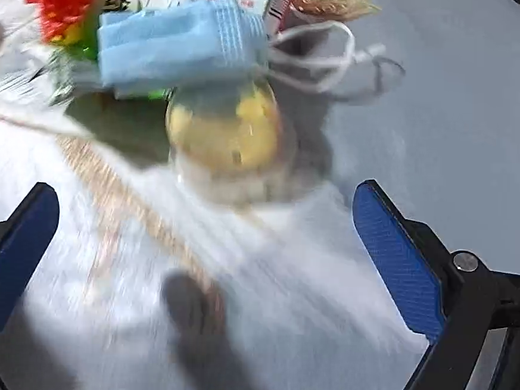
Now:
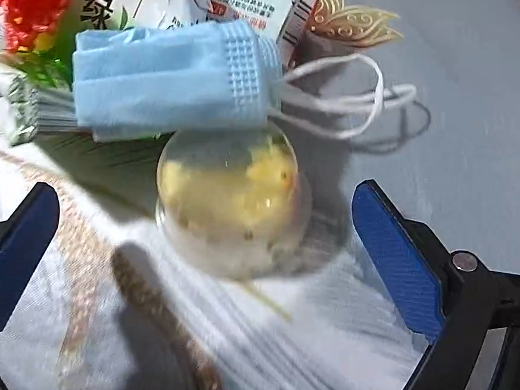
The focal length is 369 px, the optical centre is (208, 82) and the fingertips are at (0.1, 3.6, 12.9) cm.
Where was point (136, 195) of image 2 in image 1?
[152, 146]
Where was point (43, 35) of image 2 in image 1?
[73, 26]
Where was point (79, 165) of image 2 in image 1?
[105, 128]
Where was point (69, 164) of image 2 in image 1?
[97, 128]
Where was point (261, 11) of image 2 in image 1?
out of view
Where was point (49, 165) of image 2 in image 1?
[80, 132]
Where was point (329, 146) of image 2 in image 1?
[310, 99]
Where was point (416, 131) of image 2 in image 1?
[391, 86]
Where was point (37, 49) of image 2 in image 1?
[68, 39]
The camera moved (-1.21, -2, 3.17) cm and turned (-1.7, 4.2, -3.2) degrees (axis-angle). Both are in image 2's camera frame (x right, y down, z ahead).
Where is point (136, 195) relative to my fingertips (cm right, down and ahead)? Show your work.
Match in image 1: (152, 146)
Lens distortion: too large to triangulate
Depth by eye ≈ 14.0 cm
Right of the camera ≈ -2.9 cm
Down from the camera ≈ 4.5 cm
Offset = (right, down, depth) − fingertips = (-2.9, 4.5, 14.0) − (0.1, 3.6, 12.9) = (-3.0, 0.9, 1.1) cm
Between the fingers? maybe
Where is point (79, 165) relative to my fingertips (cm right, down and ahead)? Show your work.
Match in image 1: (105, 128)
Lens distortion: small
Corrected for the turn = (105, 128) rotated by (1.7, -4.2, 3.2) degrees = (73, 111)
Disparity in y = 111 − 165 = -54 px
Pixels from centre = 111 − 82 = 29 px
Depth = (focal length × move down − pixels from centre × move ahead) / disparity = (369 × (-2) − 29 × 3.17) / (-54) = (-738 − 91.93) / (-54) = -829.93 / (-54) = 15.4 cm
Right of the camera ≈ -5.7 cm
Down from the camera ≈ 3.7 cm
Offset = (right, down, depth) − fingertips = (-5.7, 3.7, 15.4) − (0.1, 3.6, 12.9) = (-5.8, 0.1, 2.5) cm
Between the fingers? no
